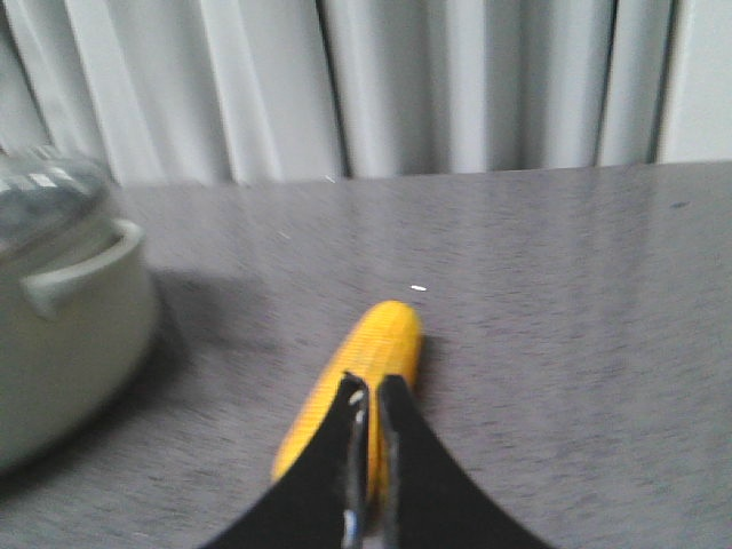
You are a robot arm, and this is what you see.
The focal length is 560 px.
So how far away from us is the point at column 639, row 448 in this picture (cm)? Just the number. 30.5
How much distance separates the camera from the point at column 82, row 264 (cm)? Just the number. 30.8
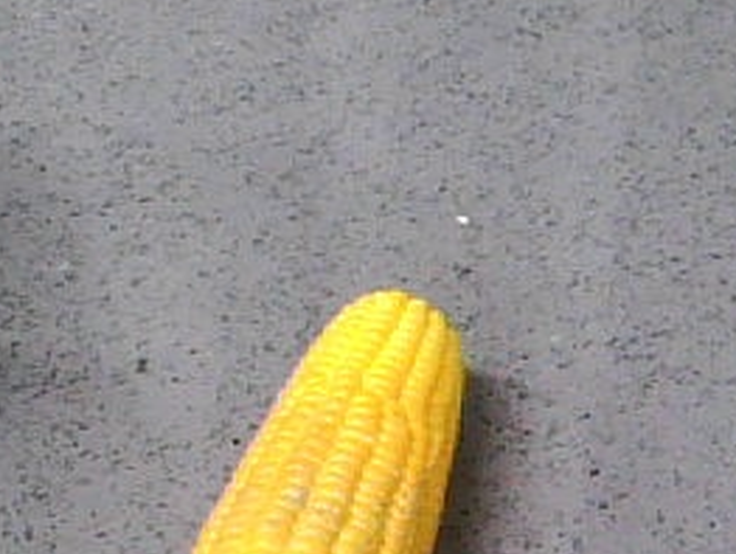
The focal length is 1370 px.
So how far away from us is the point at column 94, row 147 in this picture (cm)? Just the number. 45.6
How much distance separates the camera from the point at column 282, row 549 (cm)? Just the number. 27.4
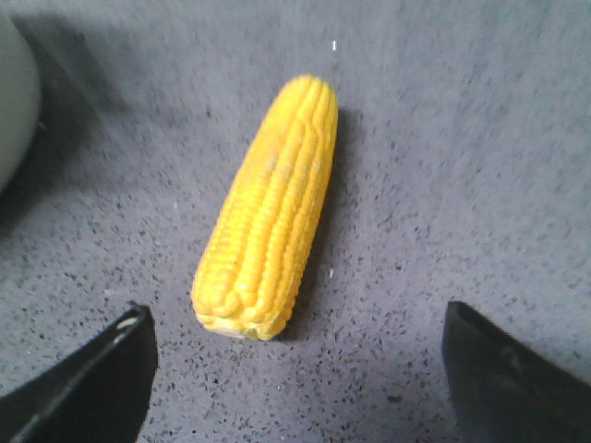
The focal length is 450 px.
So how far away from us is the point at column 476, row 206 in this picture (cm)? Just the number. 25.8
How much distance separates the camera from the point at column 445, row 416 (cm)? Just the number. 20.7
